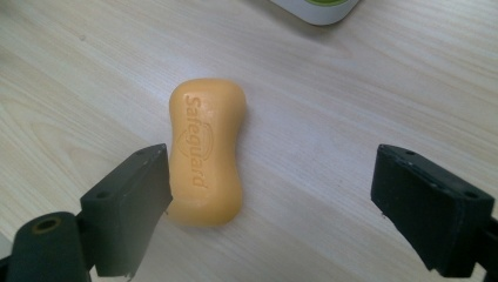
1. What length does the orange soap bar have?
about 3.5 in
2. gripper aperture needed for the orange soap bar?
about 1.4 in
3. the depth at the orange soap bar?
about 6.1 in
